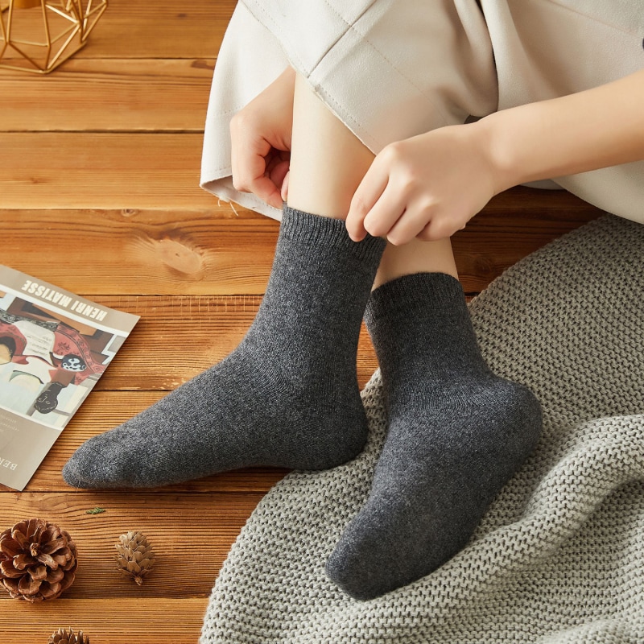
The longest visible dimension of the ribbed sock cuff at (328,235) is 77 mm.
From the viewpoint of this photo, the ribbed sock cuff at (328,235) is 811 mm away.
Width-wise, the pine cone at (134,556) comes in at 29 mm.
